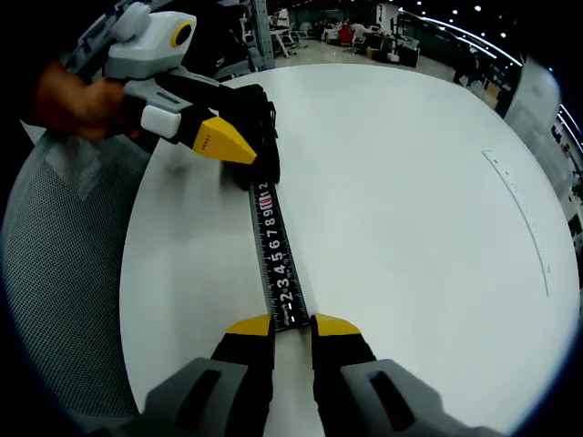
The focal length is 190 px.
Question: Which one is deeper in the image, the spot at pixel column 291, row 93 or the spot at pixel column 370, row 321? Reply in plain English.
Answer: My answer is the spot at pixel column 291, row 93.

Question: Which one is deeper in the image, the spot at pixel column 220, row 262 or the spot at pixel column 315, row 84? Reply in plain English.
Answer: My answer is the spot at pixel column 315, row 84.

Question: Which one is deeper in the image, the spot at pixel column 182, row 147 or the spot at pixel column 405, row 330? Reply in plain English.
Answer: My answer is the spot at pixel column 182, row 147.

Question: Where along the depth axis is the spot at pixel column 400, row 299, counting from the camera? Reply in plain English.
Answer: Its depth is about 124mm.

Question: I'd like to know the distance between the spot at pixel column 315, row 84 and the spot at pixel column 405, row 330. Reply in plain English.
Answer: About 424mm, straight-line.

